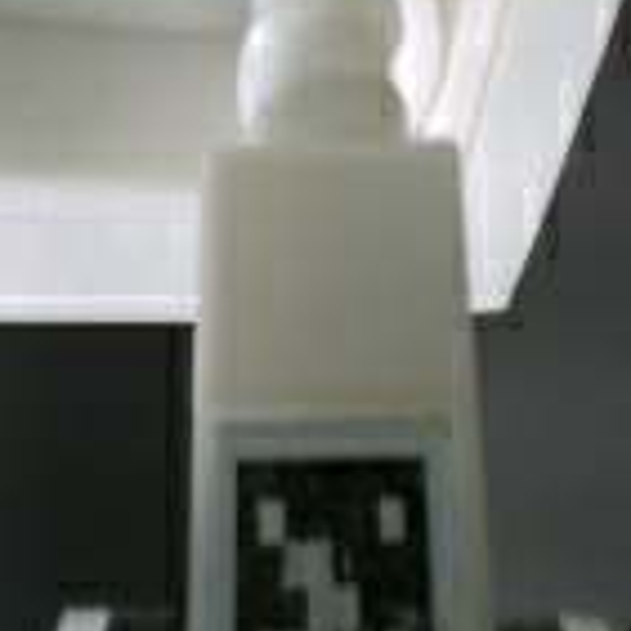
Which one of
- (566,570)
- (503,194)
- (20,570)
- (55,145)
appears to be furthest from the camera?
(566,570)

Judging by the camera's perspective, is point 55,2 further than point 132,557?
No

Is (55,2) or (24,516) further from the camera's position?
(24,516)

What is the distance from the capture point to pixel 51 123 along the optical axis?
0.449ft

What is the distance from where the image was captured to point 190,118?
0.141 metres

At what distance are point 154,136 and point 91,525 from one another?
0.475 ft

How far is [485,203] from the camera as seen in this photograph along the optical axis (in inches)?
6.16

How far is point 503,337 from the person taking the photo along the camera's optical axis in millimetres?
227

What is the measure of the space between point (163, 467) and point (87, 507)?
0.031 meters

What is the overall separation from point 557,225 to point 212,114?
0.108 meters

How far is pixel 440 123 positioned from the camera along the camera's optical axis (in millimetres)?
143

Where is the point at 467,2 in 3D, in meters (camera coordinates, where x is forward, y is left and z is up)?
(0.131, -0.028, 0.032)

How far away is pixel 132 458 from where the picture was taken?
0.239 m

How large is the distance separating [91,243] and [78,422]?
95mm

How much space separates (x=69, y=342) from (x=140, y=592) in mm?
102

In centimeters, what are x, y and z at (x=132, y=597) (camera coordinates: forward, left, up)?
(28.9, 7.5, -6.5)

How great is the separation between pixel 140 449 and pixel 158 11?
0.370ft

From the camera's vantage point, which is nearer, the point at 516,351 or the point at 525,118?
the point at 525,118

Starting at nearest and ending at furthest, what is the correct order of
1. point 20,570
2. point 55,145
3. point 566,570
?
1. point 55,145
2. point 20,570
3. point 566,570

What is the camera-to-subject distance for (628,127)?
18.8cm

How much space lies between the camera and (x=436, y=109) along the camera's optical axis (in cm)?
14.2

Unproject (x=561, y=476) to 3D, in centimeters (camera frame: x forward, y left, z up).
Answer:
(27.3, -9.3, -3.4)

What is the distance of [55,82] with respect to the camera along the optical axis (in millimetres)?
140
